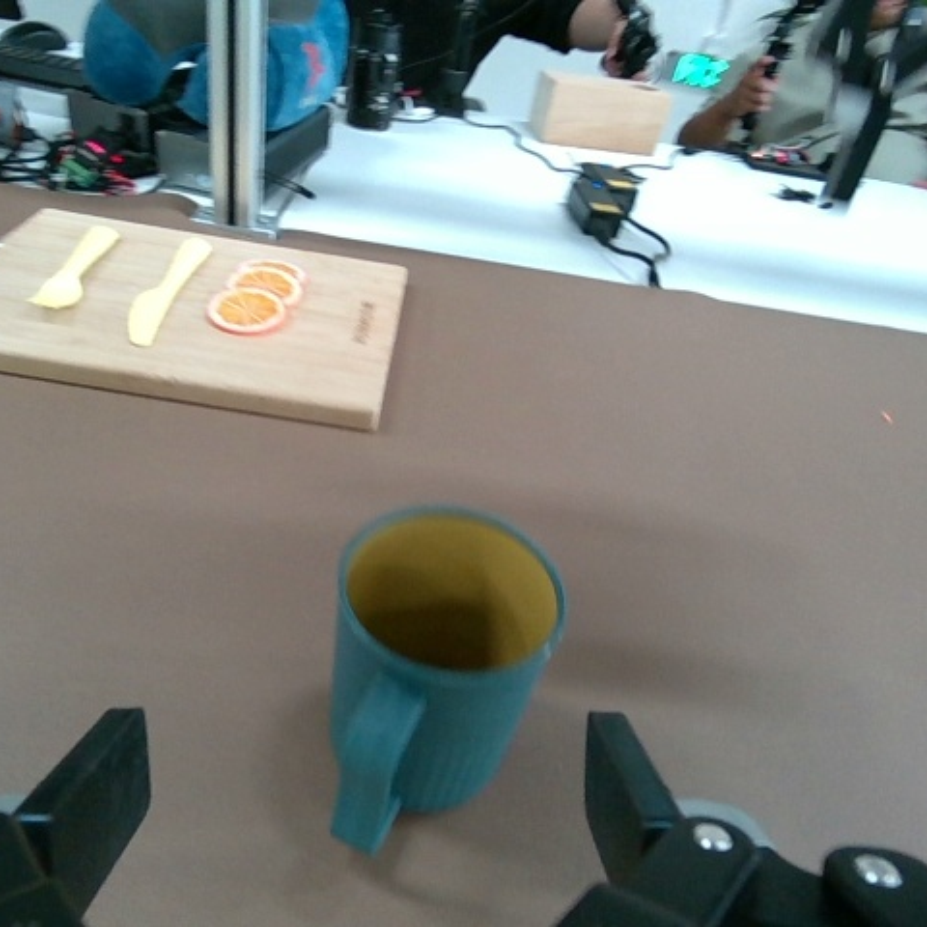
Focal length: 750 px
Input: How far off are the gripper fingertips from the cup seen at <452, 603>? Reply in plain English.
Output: The separation between the fingertips and the cup seen at <452, 603> measures 14.6cm.
